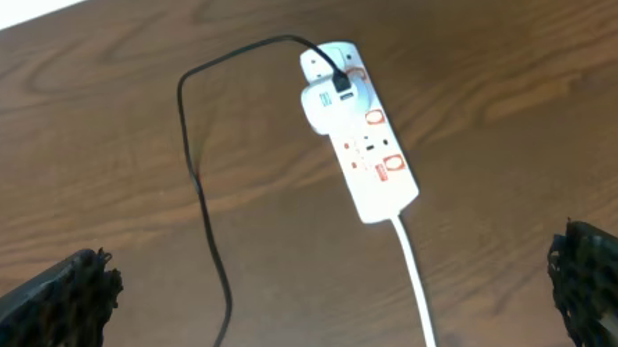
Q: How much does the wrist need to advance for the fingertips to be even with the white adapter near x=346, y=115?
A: 341 millimetres.
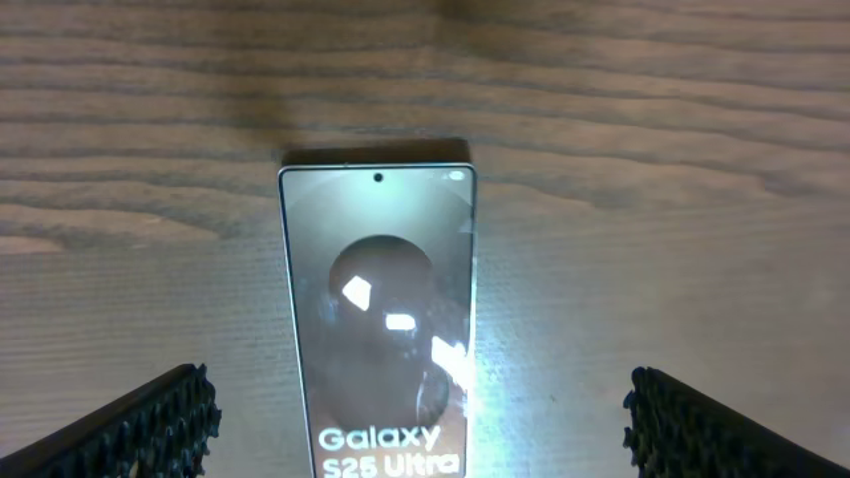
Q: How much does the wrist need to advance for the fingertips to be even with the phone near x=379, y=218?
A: 88 millimetres.
